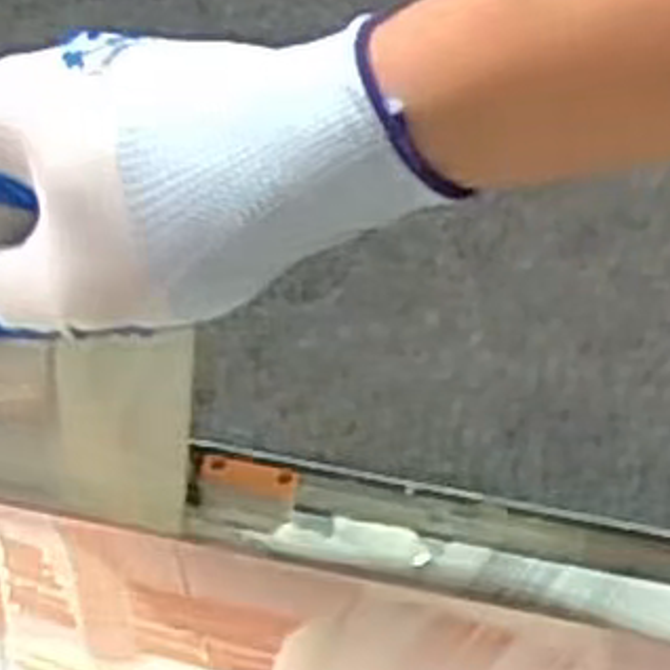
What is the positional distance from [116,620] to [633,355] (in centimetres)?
23.1

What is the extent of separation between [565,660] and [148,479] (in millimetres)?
139

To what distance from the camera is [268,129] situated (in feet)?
1.17

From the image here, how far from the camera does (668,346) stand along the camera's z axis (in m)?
0.57

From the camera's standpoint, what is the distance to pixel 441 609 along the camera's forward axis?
1.482 ft

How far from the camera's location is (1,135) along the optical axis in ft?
1.27

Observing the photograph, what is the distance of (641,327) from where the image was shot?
57.5cm

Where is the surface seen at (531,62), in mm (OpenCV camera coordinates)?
(43, -60, 337)

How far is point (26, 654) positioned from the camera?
0.43 metres

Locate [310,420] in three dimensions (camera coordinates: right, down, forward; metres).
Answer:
(-0.009, 0.031, 0.534)

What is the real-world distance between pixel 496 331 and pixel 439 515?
0.321 ft

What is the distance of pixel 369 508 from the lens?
49.4 centimetres

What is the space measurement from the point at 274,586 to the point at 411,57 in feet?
0.59

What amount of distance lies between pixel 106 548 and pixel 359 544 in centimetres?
8.5

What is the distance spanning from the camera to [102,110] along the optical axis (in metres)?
0.38

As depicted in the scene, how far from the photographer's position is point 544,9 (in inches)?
13.18

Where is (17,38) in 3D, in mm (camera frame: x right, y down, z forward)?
(-142, -132, 666)

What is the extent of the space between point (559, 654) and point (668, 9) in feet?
0.66
